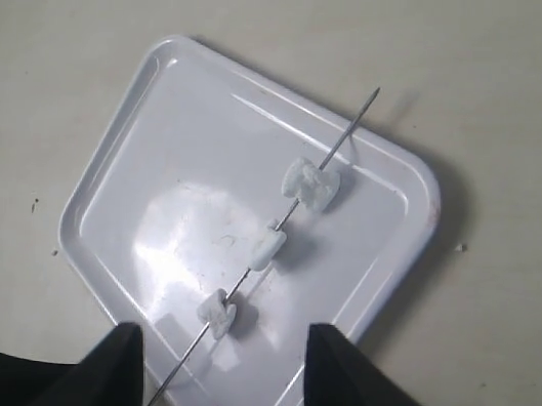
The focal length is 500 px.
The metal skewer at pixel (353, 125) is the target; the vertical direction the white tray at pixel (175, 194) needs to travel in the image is up.
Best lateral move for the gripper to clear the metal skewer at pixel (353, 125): left.
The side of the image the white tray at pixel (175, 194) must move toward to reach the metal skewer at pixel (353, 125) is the right.
